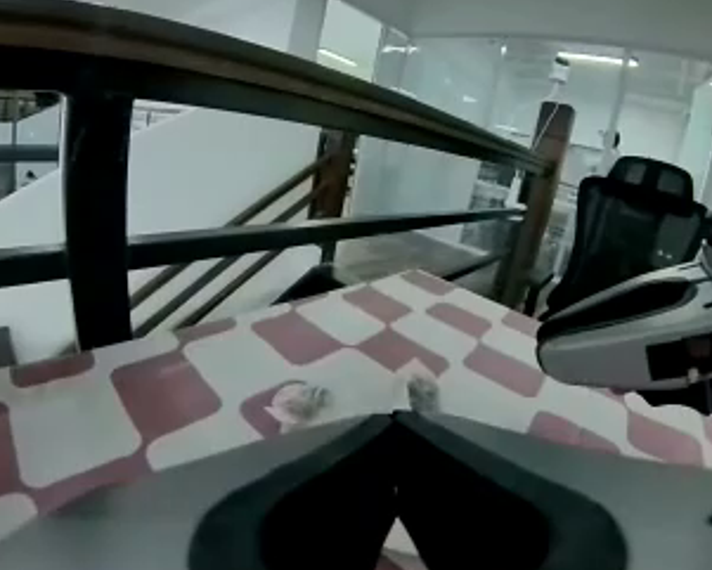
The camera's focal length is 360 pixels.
Prompt: Say the depth of point x=256, y=462.
Response: 0.3 feet.

Prompt: Say the depth of point x=195, y=457.
Response: 0.7 feet.

Prompt: Say the depth of point x=216, y=188.
Response: 6.3 feet.

Prompt: Say the depth of point x=630, y=218.
Response: 3.6 feet.

Prompt: Say the depth of point x=431, y=31.
Response: 10.3 feet.

Prompt: Say the depth of point x=292, y=1.
Response: 8.3 feet.

Prompt: Looking at this photo, what's the depth of point x=476, y=105?
Response: 11.3 feet.

Prompt: Point x=292, y=1 from point x=195, y=457, distance?
Response: 11.5 feet.

